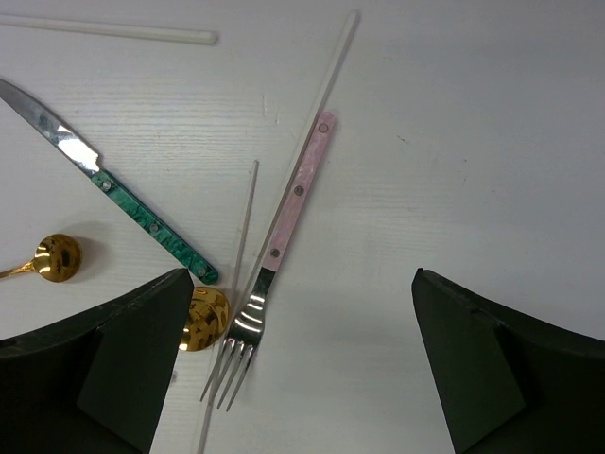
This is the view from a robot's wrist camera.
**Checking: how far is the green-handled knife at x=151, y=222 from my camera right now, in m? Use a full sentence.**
In this image, the depth of the green-handled knife at x=151, y=222 is roughly 0.265 m.

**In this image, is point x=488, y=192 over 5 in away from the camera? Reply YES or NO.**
YES.

